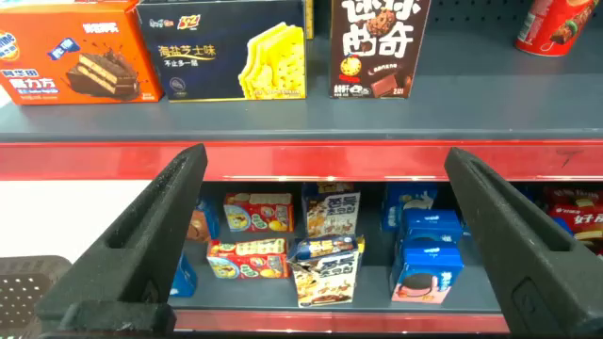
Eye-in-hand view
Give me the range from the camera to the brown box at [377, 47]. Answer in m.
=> 0.315 m
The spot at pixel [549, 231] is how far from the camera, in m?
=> 0.084 m
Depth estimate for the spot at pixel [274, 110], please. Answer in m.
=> 0.336 m
